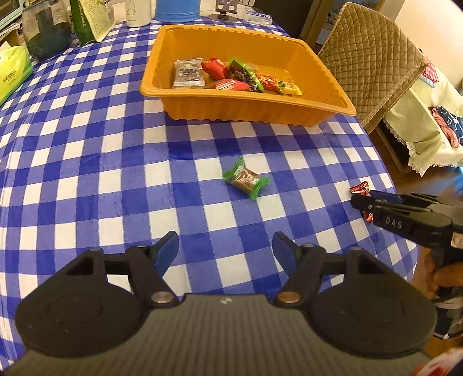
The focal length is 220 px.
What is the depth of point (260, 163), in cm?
25.1
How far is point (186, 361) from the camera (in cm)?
3.6
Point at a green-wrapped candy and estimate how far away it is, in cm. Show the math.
Location: (245, 178)
Endpoints: (232, 167), (260, 190)
Size in pixels = √((260 − 232)² + (190 − 167)²) = 36 px
Real size ≈ 3.8 cm
Distance = focal length × real size / size in pixels = 220 × 3.8 / 36 = 23.2 cm
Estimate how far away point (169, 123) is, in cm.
25.7
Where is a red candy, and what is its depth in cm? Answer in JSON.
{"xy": [359, 188], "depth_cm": 24.9}
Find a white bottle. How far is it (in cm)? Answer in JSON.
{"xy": [138, 12], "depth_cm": 37.4}
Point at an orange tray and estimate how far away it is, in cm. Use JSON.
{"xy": [246, 111], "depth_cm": 25.6}
